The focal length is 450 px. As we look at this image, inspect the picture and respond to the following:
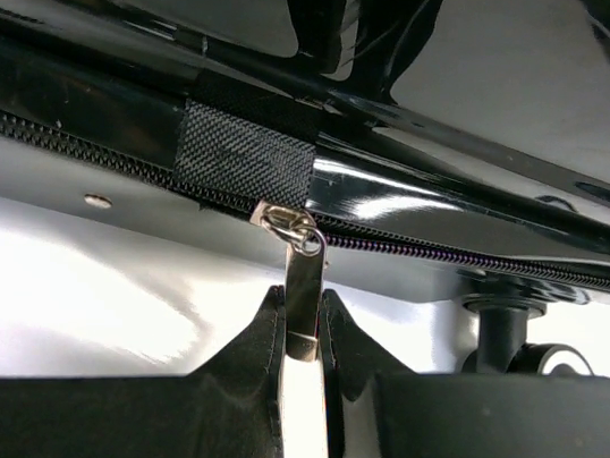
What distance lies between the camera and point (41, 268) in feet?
0.646

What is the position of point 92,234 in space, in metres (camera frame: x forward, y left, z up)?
(0.209, 0.099, -0.002)

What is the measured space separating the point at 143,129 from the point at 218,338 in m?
0.118

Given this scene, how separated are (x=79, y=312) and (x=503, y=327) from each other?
213 mm

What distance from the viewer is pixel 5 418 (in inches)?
1.26

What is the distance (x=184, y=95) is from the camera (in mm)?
127

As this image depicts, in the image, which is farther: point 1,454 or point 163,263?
point 163,263

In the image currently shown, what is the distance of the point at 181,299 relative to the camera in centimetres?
21.5

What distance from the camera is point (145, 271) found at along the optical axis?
0.697 ft

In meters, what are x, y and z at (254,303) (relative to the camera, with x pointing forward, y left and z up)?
(0.227, 0.026, -0.038)

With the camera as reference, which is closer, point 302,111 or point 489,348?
point 302,111

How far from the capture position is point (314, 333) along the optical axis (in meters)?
0.129

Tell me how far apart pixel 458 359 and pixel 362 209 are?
0.158 meters

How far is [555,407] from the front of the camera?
0.105 feet

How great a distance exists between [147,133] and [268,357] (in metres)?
0.078

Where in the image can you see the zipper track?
(483, 260)

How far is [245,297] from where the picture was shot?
0.226 m

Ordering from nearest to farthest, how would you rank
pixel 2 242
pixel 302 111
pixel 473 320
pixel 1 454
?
pixel 1 454, pixel 302 111, pixel 2 242, pixel 473 320
